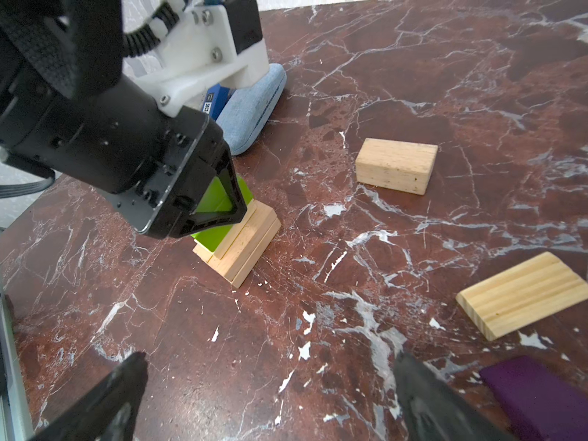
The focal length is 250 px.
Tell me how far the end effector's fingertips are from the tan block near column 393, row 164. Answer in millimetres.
Roughly 190 millimetres
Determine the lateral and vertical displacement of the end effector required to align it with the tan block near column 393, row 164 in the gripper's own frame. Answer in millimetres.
111 millimetres right, 33 millimetres up
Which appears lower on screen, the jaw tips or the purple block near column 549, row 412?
The purple block near column 549, row 412
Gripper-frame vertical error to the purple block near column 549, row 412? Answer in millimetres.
45 millimetres down
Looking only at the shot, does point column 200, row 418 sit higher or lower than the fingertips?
Lower
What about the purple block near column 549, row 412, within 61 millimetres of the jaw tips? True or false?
False
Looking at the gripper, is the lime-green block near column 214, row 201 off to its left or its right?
Left
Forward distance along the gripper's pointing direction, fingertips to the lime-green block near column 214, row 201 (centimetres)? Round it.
Roughly 12 centimetres
